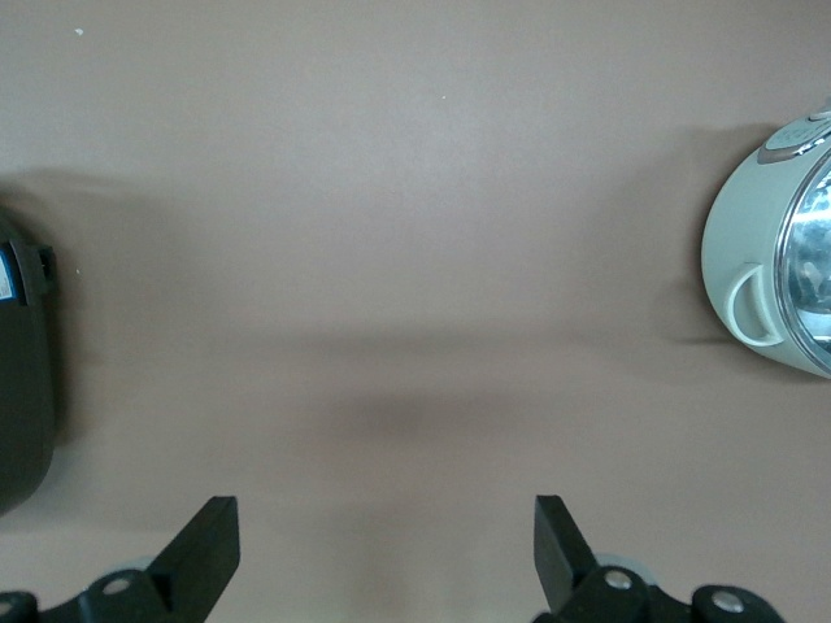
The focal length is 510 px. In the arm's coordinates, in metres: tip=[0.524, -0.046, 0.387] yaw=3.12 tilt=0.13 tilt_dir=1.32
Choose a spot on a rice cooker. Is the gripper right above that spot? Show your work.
Rice cooker: at (766, 247)
Spot straight below the gripper: (420, 296)
Gap right in the picture: about 0.291 m
Gap up in the picture: about 0.059 m
Picture right, in the arm's axes = (cos(yaw), sin(yaw)) = (cos(3.12), sin(3.12)) = (-1.000, 0.022)
Picture up, in the arm's axes = (-sin(yaw), cos(yaw)) = (-0.022, -1.000)
Move = gap right * picture right + gap up * picture up = 0.291 * (-1.000, 0.022) + 0.059 * (-0.022, -1.000) = (-0.292, -0.053) m
Target = tip + move = (0.524, -0.046) + (-0.292, -0.053) = (0.232, -0.099) m
Length of the move = sqrt((-0.292)^2 + (-0.053)^2) = 0.297 m
Lined up (within 0.02 m)? 0.297 >= 0.02, so no
